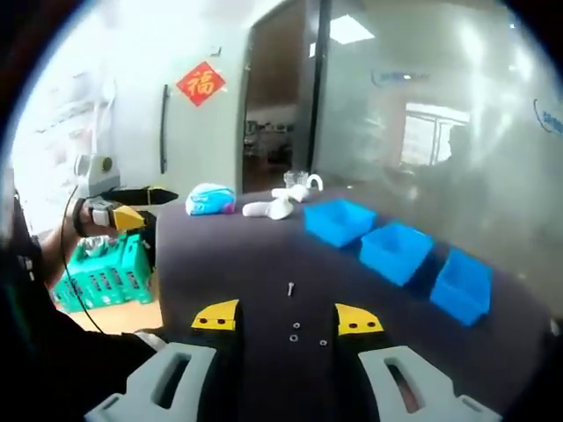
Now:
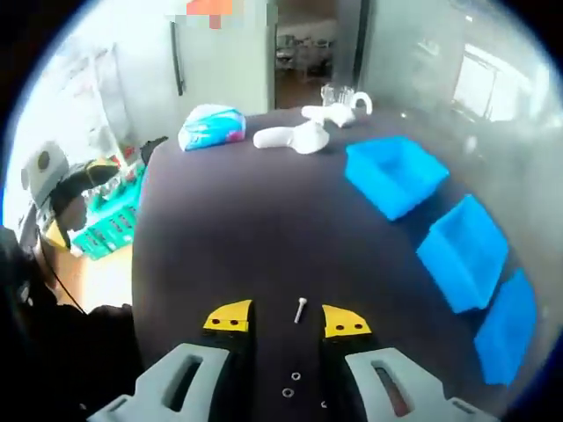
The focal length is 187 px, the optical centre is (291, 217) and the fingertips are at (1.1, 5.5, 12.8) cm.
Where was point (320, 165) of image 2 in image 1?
[288, 225]
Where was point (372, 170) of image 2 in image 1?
[324, 221]
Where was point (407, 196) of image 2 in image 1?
[349, 232]
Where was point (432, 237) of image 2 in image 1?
[366, 245]
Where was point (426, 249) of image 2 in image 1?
[364, 254]
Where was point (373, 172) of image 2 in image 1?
[325, 222]
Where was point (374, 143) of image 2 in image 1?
[322, 205]
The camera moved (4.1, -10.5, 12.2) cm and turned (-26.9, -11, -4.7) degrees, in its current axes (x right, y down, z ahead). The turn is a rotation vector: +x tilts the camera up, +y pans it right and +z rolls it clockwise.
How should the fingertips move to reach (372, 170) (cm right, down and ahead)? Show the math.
Match in image 1: (324, 221)
Lens distortion: too large to triangulate
Estimated depth ≈ 22.3 cm
Right of the camera ≈ 10.5 cm
Down from the camera ≈ -6.1 cm
From the fingertips = (right, down, depth) - fingertips = (10.5, -6.1, 22.3) - (1.1, 5.5, 12.8) = (9.4, -11.6, 9.5) cm
Would the fingertips close on that exact spot? no
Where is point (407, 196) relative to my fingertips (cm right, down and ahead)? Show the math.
Match in image 1: (349, 232)
Lens distortion: too large to triangulate
Estimated depth ≈ 19.3 cm
Right of the camera ≈ 13.9 cm
Down from the camera ≈ -2.5 cm
From the fingertips = (right, down, depth) - fingertips = (13.9, -2.5, 19.3) - (1.1, 5.5, 12.8) = (12.8, -8.0, 6.5) cm
Would the fingertips close on that exact spot? no
